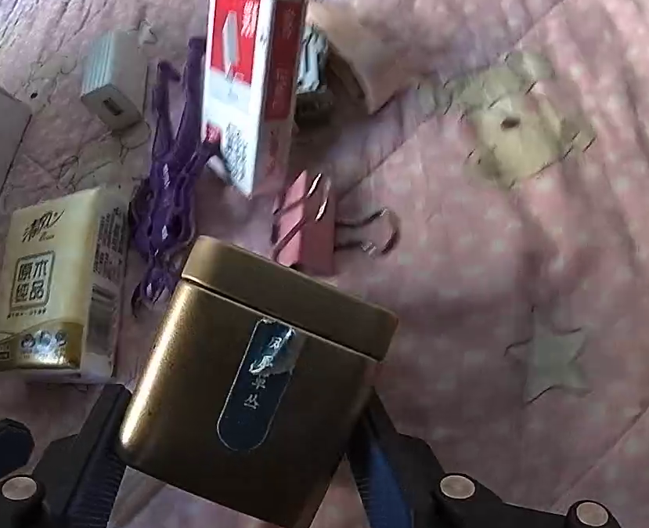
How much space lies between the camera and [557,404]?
0.396 feet

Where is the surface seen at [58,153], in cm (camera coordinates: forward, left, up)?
(22.2, 13.9, 6.0)

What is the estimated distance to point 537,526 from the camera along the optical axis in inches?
2.84

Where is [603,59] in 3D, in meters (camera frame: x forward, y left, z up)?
(0.154, -0.113, 0.078)

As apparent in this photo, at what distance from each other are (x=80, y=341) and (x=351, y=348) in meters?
0.103

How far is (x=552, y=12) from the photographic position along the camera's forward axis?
0.554ft

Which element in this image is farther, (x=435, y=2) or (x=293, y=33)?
(x=435, y=2)

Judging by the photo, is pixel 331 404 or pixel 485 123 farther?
pixel 485 123

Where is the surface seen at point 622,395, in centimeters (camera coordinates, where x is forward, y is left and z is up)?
(11.6, -8.7, -3.6)

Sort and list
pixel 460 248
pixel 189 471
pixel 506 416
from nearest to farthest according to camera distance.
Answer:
pixel 189 471, pixel 506 416, pixel 460 248

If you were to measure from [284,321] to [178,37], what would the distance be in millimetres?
198

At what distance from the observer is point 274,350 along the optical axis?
3.64 inches

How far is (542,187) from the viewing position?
0.145m

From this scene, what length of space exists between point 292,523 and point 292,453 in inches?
0.69

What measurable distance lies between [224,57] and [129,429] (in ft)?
0.393

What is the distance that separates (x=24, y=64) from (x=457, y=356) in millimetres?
340

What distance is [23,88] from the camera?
266 mm

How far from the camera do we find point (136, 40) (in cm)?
23.9

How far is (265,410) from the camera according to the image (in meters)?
0.092

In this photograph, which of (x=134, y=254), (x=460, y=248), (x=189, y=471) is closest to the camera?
(x=189, y=471)

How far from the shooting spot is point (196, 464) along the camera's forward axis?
89mm

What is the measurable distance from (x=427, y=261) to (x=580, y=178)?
60 millimetres

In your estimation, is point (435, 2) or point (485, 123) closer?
point (485, 123)
